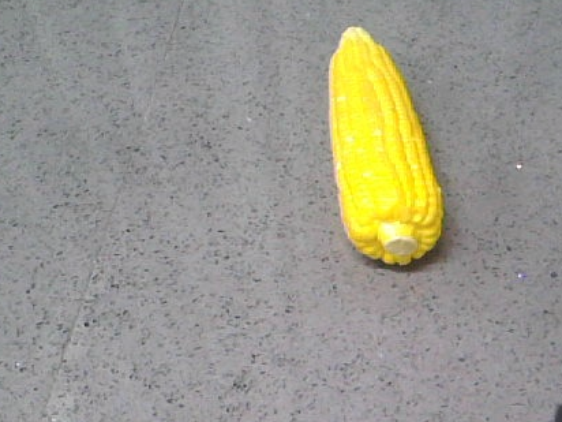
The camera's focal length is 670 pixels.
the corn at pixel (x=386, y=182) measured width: 4.8 centimeters
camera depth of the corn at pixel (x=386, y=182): 31.8 centimeters
